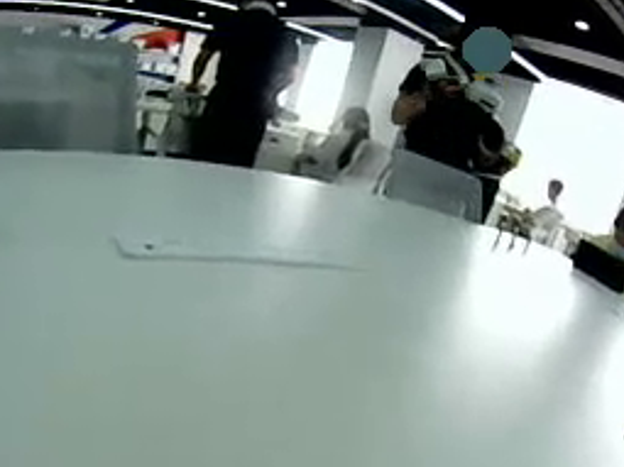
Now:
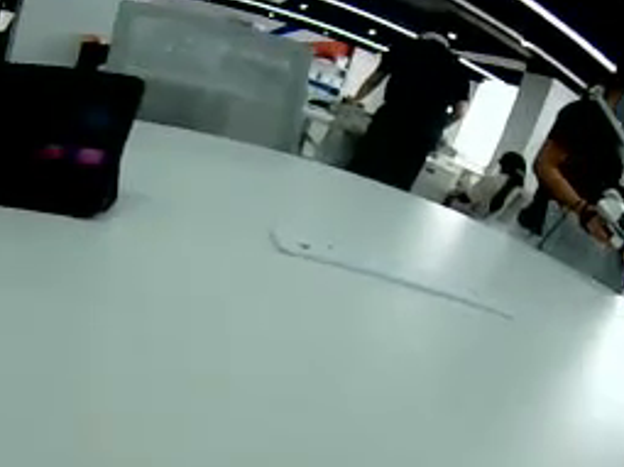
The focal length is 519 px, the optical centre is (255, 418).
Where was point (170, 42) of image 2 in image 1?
[0, 62]
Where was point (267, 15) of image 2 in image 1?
[95, 15]
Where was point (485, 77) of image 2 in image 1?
[319, 37]
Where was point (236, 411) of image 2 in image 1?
[114, 427]
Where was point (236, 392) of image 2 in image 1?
[111, 407]
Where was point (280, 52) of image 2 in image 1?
[109, 51]
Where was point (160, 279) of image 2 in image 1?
[20, 312]
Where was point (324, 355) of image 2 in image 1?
[189, 352]
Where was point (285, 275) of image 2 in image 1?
[139, 279]
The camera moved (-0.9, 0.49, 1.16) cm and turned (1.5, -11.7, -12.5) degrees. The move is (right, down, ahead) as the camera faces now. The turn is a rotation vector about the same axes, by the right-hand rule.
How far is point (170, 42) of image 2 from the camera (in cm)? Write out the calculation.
In image 1: (0, 62)
Lens distortion: too large to triangulate
Estimated depth ≈ 90.6 cm
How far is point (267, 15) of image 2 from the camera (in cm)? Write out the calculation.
In image 1: (95, 15)
Lens distortion: too large to triangulate
Estimated depth ≈ 479.8 cm
